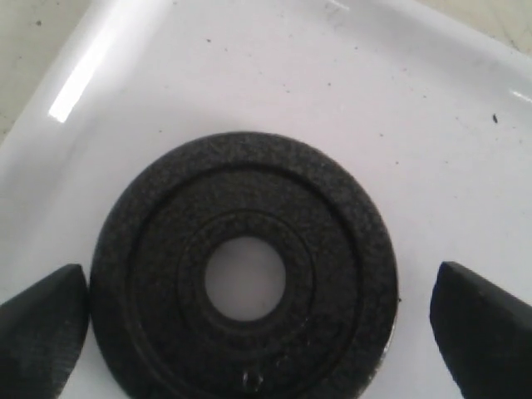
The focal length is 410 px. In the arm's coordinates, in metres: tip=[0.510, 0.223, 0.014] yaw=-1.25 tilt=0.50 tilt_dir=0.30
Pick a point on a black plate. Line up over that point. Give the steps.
Black plate: pixel (250, 333)
Where the gripper would land: (261, 287)
Offset right in the image ≈ -0.004 m
Offset up in the image ≈ -0.011 m
Image right, in the arm's axes = (cos(yaw), sin(yaw)) = (cos(-1.25), sin(-1.25)) = (0.315, -0.949)
Image up, in the arm's axes = (-sin(yaw), cos(yaw)) = (0.949, 0.315)
Move = offset right · image right + offset up · image up = -0.004 · (0.315, -0.949) + (-0.011) · (0.949, 0.315) = (-0.012, 0.000) m
Goal = tip + move = (0.510, 0.223) + (-0.012, 0.000) = (0.498, 0.223) m
Distance to move = √((-0.012)² + 0.000²) = 0.012 m
Already lined up (within 0.02 m)? 0.012 < 0.02, so yes
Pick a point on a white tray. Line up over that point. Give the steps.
White tray: pixel (250, 75)
Where the gripper would land: (261, 287)
Offset right in the image ≈ -0.006 m
Offset up in the image ≈ 0.074 m
Image right, in the arm's axes = (cos(yaw), sin(yaw)) = (cos(-1.25), sin(-1.25)) = (0.315, -0.949)
Image up, in the arm's axes = (-sin(yaw), cos(yaw)) = (0.949, 0.315)
Move = offset right · image right + offset up · image up = -0.006 · (0.315, -0.949) + 0.074 · (0.949, 0.315) = (0.068, 0.029) m
Goal = tip + move = (0.510, 0.223) + (0.068, 0.029) = (0.578, 0.252) m
Distance to move = √(0.068² + 0.029²) = 0.074 m
Already lined up (within 0.02 m)? 0.074 ≥ 0.02, so no
